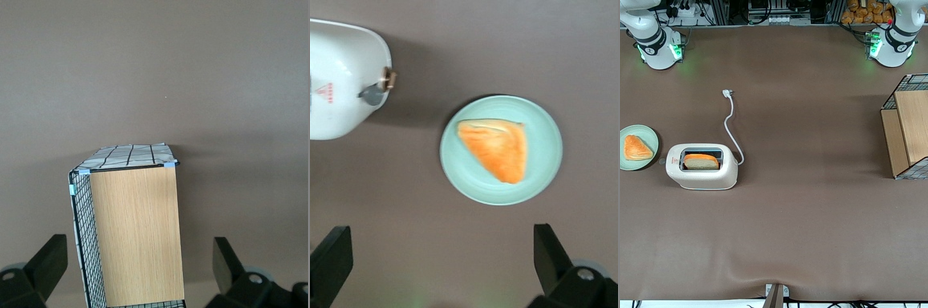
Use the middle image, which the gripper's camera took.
how wide would u say the plate located at <546, 150> is
Use a full sentence. The physical width of the plate located at <546, 150> comes out to 20.6 cm.
Need the farther of the toaster located at <325, 75> and the plate located at <546, 150> from the camera. Use a full sentence. Of the toaster located at <325, 75> and the plate located at <546, 150>, the camera is farther from the plate.
